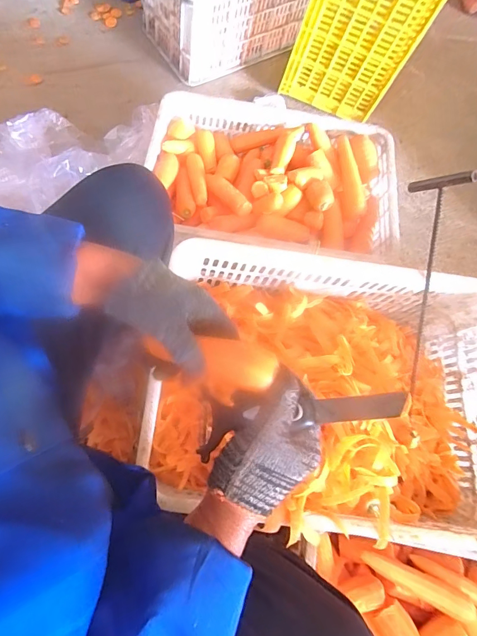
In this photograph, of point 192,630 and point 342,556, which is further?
point 342,556

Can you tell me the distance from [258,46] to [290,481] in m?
1.38

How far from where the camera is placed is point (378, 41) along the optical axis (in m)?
1.01

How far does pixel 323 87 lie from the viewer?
116.4cm

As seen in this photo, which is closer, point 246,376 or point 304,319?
point 246,376

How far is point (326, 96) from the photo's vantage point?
1.18 m

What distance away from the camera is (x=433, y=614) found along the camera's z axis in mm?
637

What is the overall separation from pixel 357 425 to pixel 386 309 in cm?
32.5

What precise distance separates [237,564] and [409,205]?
1.14m

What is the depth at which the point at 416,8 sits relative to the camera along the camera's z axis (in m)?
0.93

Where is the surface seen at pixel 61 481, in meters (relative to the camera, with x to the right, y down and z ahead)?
(-0.145, 0.132, 0.279)

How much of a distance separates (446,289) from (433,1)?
72.7cm

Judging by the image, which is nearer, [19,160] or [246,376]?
[246,376]

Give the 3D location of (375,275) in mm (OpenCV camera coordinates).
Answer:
(237, -78, 697)

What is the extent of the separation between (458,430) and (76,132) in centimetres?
107.4

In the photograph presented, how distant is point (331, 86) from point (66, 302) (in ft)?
3.86

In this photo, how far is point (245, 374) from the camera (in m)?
0.33

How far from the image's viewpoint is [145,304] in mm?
318

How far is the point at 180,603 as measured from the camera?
10.86 inches

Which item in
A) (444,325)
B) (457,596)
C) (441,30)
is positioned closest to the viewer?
(457,596)

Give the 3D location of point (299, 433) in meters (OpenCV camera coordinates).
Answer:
(0.049, 0.101, 0.335)

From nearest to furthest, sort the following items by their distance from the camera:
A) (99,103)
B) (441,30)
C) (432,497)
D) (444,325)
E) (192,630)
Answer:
(192,630)
(432,497)
(444,325)
(99,103)
(441,30)

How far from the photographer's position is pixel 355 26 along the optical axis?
3.247ft
